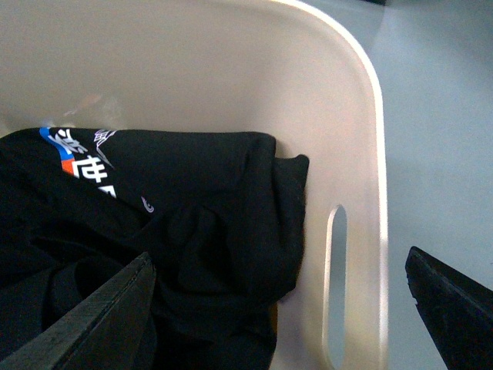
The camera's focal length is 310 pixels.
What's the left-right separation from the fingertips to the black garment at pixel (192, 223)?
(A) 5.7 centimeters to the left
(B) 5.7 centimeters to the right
(A)
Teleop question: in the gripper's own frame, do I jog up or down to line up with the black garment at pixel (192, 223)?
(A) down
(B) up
(A)
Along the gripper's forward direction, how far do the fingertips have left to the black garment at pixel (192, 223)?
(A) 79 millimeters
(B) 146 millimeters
(B)
